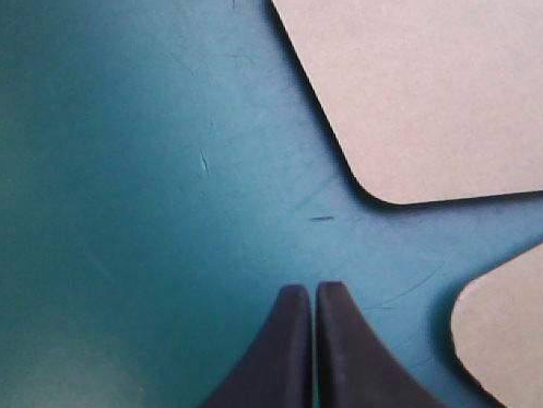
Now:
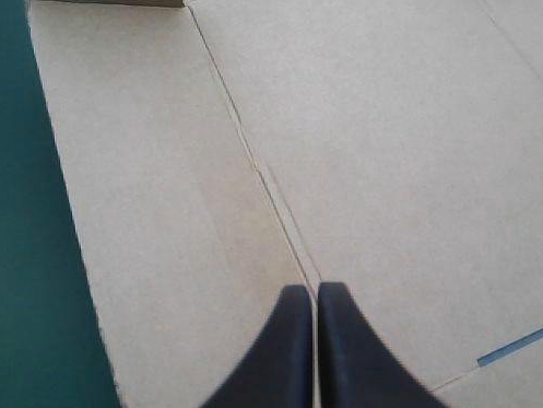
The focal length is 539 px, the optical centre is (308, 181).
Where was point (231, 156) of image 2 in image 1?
out of view
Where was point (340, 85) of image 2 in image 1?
out of view
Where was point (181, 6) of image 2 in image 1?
out of view
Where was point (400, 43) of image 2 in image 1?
out of view
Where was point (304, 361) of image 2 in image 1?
on the gripper
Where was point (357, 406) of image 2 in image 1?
on the gripper
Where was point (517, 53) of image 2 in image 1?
out of view
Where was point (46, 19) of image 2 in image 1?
out of view
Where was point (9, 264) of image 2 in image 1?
out of view
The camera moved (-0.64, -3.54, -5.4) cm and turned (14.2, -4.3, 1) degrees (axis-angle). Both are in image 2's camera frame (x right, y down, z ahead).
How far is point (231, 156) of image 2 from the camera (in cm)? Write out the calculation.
Match in image 1: out of view, so can't triangulate
Depth: about 31.6 cm
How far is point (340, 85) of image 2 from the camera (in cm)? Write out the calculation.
Match in image 1: out of view, so can't triangulate
Depth: about 33.3 cm
